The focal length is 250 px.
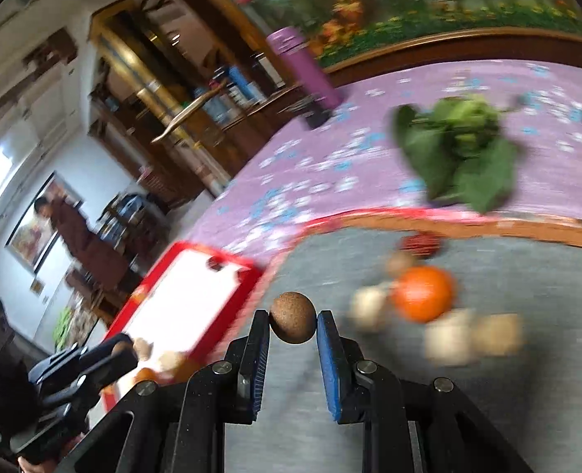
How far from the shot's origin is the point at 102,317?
2.31m

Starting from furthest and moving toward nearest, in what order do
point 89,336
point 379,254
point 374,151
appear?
point 89,336 > point 374,151 > point 379,254

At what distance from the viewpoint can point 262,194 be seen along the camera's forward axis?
1.385 ft

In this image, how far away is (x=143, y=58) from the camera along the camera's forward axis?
1520mm

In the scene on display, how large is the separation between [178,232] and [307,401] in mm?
3395

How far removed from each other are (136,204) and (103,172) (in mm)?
1885

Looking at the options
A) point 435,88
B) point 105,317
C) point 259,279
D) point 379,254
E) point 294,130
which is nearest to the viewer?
point 379,254

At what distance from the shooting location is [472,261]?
142mm

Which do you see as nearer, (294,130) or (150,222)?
(294,130)

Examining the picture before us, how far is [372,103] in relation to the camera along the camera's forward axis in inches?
17.40

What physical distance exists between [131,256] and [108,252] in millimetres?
1377

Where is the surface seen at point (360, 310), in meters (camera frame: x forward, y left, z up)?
(0.149, -0.044, -0.045)

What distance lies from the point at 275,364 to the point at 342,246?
11.4cm

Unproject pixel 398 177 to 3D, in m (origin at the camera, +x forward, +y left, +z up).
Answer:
(0.255, -0.116, 0.065)

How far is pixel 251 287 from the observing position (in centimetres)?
24.9

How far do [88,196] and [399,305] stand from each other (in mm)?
5282

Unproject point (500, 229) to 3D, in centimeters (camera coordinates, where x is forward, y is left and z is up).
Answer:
(13.6, -15.0, 0.8)

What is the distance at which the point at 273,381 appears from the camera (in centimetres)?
17.0

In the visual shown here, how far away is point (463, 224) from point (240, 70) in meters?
1.73

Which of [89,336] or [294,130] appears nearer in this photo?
[294,130]

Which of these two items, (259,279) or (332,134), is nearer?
(259,279)

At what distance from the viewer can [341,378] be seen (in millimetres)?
72

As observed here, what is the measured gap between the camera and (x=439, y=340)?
0.11 meters
